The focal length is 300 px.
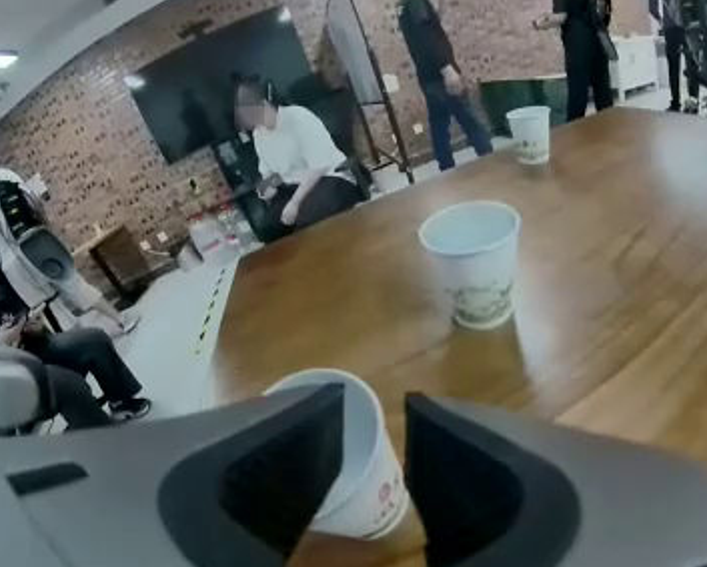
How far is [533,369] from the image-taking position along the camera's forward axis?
0.644 ft

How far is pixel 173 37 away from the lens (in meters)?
1.957

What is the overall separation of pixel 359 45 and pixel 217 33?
96.9 cm

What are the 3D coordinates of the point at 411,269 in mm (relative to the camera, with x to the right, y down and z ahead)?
(68, -16, 348)

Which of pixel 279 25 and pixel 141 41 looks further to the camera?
pixel 141 41

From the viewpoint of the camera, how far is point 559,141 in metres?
0.474

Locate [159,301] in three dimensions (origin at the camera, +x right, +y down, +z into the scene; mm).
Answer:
(-1767, 209, 2555)

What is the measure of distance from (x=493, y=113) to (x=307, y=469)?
3549mm

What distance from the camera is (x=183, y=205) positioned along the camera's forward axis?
2433 millimetres

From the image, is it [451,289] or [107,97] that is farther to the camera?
[107,97]

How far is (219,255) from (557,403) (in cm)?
288.3

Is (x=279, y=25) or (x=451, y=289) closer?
(x=451, y=289)

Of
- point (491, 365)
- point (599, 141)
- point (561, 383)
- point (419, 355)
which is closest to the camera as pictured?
point (561, 383)

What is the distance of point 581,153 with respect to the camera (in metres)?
0.407

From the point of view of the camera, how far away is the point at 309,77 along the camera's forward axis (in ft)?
5.045

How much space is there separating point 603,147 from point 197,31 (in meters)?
2.405

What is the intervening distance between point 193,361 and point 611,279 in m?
1.919

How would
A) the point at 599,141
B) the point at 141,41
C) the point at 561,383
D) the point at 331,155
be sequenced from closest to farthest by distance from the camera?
the point at 561,383
the point at 599,141
the point at 331,155
the point at 141,41

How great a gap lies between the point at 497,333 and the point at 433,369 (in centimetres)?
6.0

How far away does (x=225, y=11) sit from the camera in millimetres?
1919

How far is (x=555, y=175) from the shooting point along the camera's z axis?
38.4 cm

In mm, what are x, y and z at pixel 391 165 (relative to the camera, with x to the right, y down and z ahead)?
(349, -1097, 2646)

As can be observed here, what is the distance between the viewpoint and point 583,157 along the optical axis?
393mm
